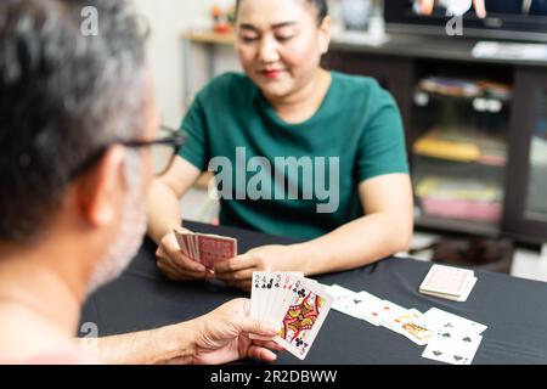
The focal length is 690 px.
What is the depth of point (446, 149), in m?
3.613
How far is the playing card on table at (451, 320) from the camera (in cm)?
144.8
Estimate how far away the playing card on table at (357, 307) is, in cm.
150.3
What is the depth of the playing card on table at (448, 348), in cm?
135.9
